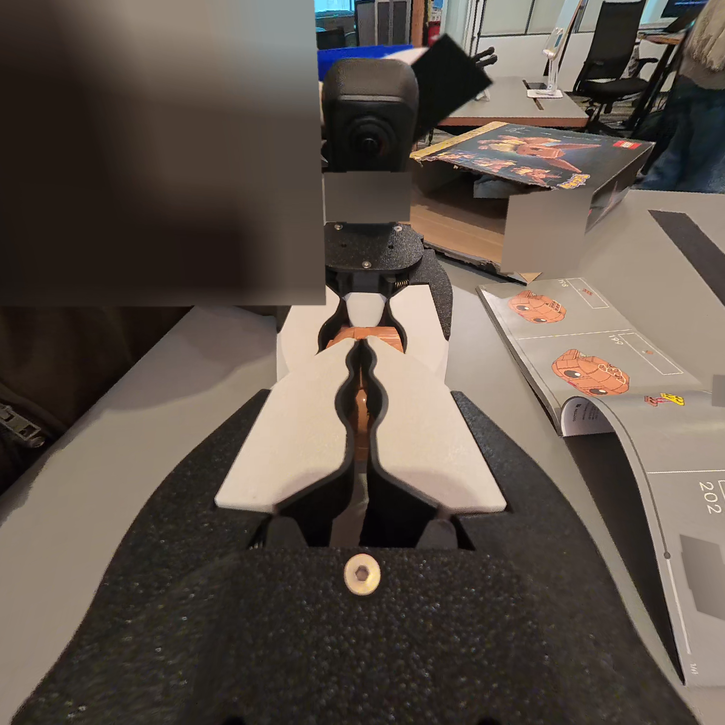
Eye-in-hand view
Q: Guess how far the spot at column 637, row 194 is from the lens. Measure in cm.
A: 51.0 centimetres.
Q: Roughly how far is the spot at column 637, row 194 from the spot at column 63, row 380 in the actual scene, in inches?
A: 31.7 inches.
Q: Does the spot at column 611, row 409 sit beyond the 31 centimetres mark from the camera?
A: No.
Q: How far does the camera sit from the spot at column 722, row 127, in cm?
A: 133.8 centimetres.
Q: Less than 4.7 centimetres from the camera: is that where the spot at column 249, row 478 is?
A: No.
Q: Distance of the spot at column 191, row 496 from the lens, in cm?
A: 6.5 centimetres.
